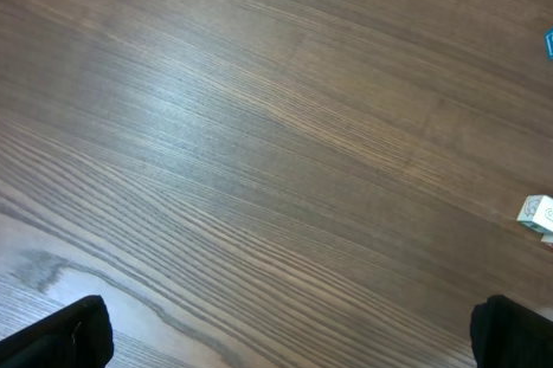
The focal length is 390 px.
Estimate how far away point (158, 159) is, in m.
0.414
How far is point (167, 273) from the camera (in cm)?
40.3
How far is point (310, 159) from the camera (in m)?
0.416
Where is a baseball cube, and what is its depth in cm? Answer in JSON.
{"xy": [542, 214], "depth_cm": 38.3}
